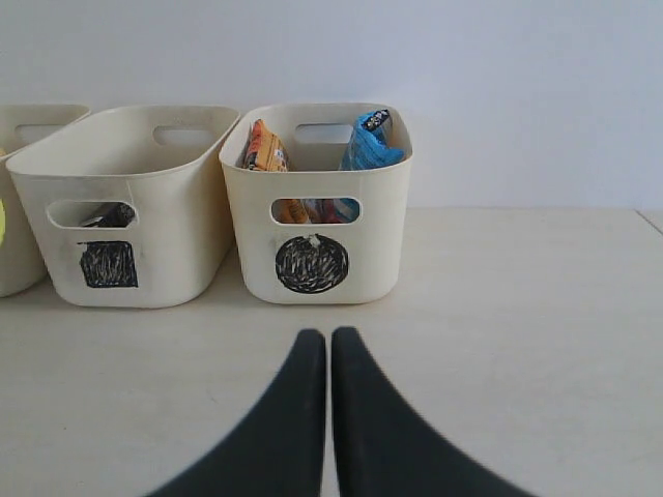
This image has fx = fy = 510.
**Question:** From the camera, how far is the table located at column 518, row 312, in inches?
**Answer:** 19.1 inches

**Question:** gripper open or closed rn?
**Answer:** It looks closed, with the two fingertips almost touching.

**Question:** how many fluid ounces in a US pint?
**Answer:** 16 fl oz

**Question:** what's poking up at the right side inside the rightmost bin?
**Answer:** a crinkly blue package

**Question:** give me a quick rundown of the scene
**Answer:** Three off-white plastic bins sit in a row on a pale flat surface, against a plain light wall. Two of them have black scribbled shapes on the front, and the rightmost holds some colorful packages. Dark gripper fingers reach in from the bottom of the frame.

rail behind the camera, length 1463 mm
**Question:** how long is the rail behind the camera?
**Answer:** 1463 mm

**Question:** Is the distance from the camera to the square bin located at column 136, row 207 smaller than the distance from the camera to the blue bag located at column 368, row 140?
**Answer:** yep

